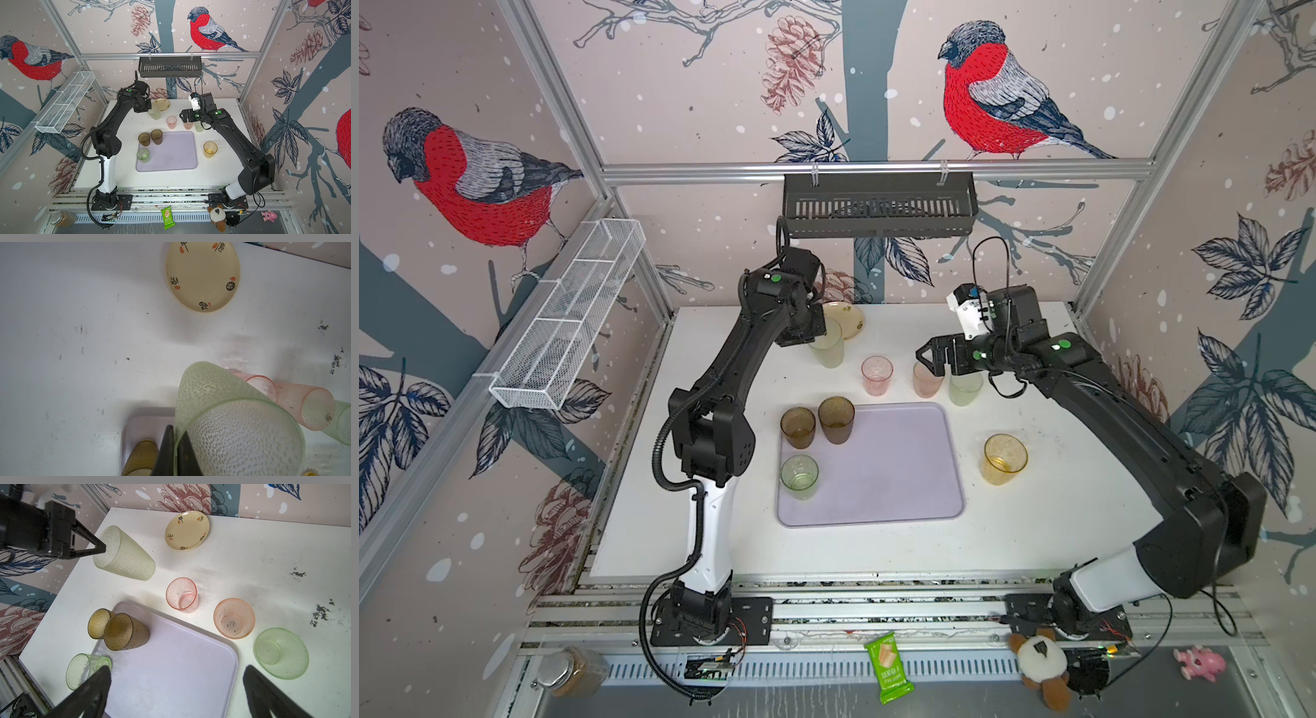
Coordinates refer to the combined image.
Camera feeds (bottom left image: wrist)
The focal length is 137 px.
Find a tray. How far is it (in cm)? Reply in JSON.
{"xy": [183, 643], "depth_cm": 34.8}
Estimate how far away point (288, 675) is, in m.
0.22
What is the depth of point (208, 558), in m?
0.41
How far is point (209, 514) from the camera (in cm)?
47.9
